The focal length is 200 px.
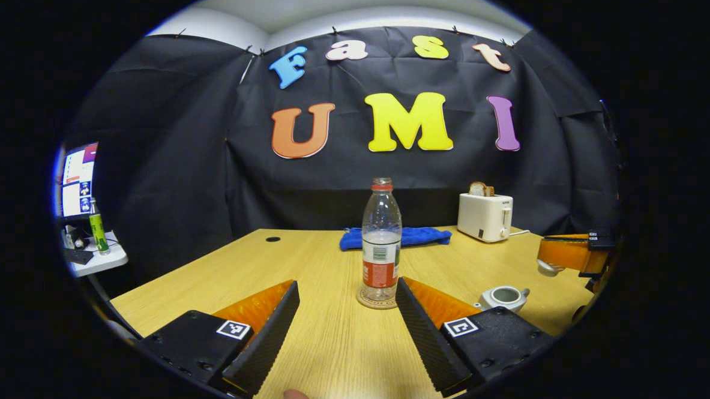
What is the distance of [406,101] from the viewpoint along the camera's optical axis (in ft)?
2.142

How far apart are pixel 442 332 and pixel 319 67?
1027 millimetres

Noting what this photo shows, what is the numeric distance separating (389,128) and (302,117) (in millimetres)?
357

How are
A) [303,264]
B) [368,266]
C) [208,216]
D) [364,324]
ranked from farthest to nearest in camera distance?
[208,216] → [303,264] → [368,266] → [364,324]

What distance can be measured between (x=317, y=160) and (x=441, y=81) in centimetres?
68.2

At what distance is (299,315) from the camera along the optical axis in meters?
0.219

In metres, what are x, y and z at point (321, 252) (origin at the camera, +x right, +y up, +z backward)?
(-0.087, -0.160, -0.483)

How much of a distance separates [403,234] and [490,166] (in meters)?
0.519

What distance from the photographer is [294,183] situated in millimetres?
710

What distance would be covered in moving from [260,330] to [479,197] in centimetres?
60.8

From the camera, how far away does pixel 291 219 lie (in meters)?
0.733

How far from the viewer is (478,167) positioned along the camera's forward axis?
0.644 meters

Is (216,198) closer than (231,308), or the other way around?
(231,308)

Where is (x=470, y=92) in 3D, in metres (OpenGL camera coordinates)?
(0.529, 0.556, -0.625)

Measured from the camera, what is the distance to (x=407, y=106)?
65.3 centimetres

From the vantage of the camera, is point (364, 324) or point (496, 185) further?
point (496, 185)

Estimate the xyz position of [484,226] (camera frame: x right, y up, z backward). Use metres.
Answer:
(0.378, -0.086, -0.461)

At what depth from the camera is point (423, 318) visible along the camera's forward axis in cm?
8.0

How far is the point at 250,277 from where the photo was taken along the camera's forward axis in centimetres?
31.9

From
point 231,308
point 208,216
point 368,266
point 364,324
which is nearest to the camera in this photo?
point 231,308

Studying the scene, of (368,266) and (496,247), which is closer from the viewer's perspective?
(368,266)

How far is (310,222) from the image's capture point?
28.72 inches

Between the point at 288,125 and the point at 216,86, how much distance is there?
528mm
